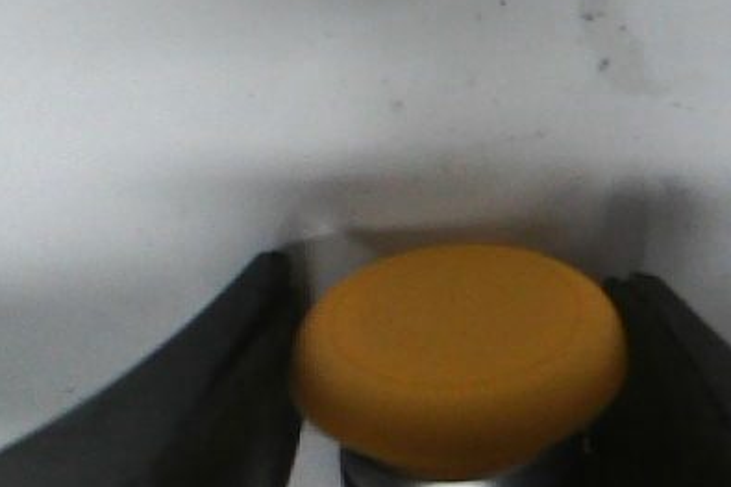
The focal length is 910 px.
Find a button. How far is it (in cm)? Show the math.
Position in the image: (452, 362)
Edges: (295, 362), (624, 362)
Apparent size = 624 - 295 = 329 px
True size ≈ 3.6 cm
Depth = focal length × true size / apparent size = 910 × 3.6 / 329 = 10.0 cm
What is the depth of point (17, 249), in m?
0.115
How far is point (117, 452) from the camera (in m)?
0.073
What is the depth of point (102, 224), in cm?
11.5
